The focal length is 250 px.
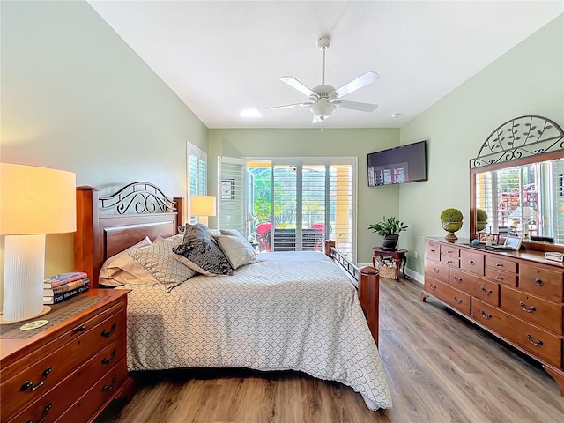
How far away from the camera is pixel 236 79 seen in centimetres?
302

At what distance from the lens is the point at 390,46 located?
7.94ft

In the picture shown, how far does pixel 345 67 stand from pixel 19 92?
274 cm

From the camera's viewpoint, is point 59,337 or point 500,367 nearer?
point 59,337

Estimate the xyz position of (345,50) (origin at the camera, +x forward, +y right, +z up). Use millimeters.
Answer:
(2480, 629, 1604)

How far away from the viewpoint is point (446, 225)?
10.1ft

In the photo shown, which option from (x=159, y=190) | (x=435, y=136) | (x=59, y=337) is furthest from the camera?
(x=435, y=136)

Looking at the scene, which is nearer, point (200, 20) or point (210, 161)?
point (200, 20)

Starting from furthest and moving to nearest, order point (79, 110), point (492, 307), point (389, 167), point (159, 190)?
point (389, 167)
point (159, 190)
point (492, 307)
point (79, 110)

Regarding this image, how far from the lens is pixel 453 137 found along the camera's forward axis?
346cm

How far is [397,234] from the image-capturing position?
4.41 metres

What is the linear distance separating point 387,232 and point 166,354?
12.7 ft

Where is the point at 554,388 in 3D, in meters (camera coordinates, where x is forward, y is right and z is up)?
(1.77, 1.94, -1.26)

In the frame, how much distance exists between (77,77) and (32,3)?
42 cm

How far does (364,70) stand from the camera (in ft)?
9.32

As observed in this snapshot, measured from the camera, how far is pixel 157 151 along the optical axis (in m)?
2.95

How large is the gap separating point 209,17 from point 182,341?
2.53 m

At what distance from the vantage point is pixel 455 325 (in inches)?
106

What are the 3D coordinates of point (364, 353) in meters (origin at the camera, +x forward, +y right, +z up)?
(1.61, 0.53, -0.92)

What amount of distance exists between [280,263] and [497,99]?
2.96 m

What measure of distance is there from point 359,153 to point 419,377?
13.0 feet

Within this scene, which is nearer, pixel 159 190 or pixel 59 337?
pixel 59 337

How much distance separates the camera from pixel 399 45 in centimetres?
240
